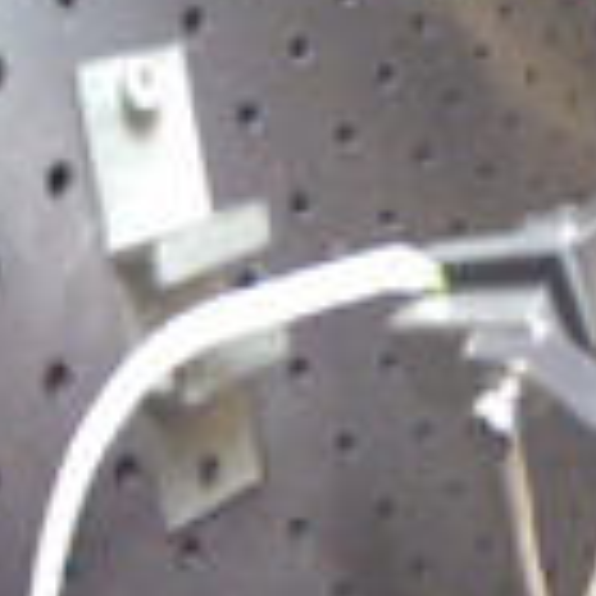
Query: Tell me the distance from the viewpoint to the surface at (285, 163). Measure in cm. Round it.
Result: The camera is 19 cm from the surface at (285, 163).
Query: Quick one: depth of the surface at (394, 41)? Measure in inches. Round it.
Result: Depth: 9 in.
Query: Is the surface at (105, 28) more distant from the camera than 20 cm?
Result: Nope.
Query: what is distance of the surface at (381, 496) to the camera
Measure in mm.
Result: 216 mm or so.
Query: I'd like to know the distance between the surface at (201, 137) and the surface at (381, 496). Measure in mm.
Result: Just about 104 mm.
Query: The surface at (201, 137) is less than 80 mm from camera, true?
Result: Nope.
